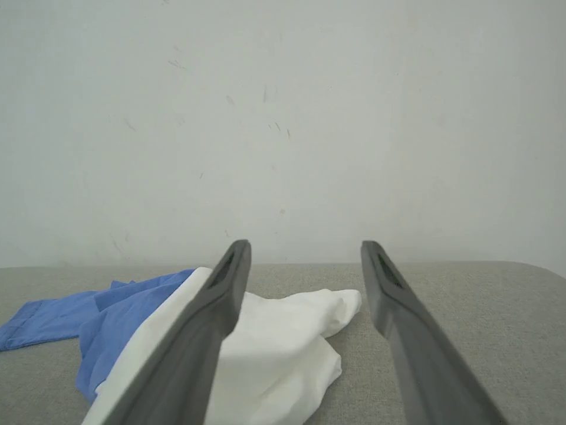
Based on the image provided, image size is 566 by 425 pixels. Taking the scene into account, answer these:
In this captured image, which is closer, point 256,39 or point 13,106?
point 256,39

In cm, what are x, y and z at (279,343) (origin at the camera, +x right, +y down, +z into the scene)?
(-0.3, 10.8, 24.0)

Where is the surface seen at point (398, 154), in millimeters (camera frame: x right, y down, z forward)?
(209, -105, 510)

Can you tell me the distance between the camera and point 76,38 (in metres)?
0.525

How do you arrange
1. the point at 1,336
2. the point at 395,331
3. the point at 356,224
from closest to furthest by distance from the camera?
the point at 395,331 → the point at 1,336 → the point at 356,224

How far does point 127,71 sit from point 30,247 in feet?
1.670

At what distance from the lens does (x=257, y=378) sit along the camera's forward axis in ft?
0.727

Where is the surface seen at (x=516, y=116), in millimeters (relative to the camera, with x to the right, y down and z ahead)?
(395, -163, 452)

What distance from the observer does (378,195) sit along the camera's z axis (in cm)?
54.6

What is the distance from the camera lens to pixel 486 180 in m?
0.502

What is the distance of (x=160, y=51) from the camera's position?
1.672ft

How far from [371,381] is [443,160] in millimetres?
408

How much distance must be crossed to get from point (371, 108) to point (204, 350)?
496 mm

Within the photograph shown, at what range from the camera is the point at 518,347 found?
0.882 ft

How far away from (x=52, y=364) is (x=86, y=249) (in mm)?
471

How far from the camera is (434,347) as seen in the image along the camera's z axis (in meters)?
0.063

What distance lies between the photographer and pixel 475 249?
55.7 centimetres

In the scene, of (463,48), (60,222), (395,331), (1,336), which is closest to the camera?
(395,331)

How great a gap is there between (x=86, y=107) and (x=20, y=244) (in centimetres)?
41.2

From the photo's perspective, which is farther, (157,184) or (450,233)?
(157,184)

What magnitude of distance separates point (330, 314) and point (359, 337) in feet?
0.154

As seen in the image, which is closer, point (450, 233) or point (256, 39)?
point (256, 39)

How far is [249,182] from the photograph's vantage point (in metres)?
0.576
